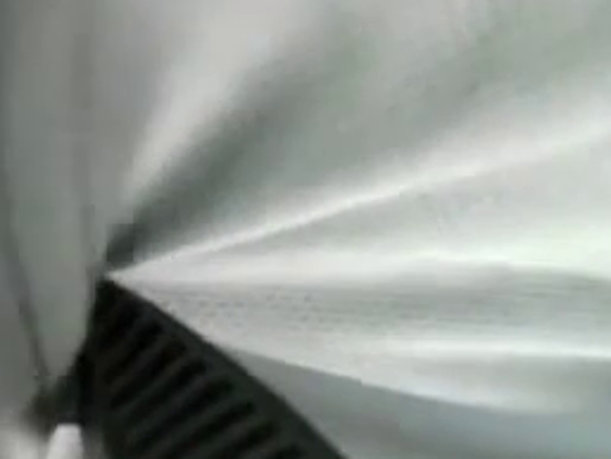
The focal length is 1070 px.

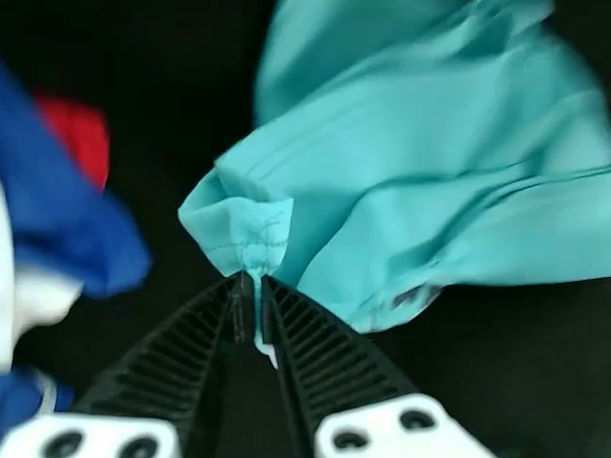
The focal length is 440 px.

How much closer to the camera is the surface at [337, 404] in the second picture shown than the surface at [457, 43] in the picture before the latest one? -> 4.0cm
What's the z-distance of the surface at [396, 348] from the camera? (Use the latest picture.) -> 27.9cm
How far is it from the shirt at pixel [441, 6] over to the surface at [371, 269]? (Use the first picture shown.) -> 3.9cm
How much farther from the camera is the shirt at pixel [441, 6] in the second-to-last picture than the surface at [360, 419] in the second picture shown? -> 4.3cm
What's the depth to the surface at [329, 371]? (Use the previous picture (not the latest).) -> 16.1cm
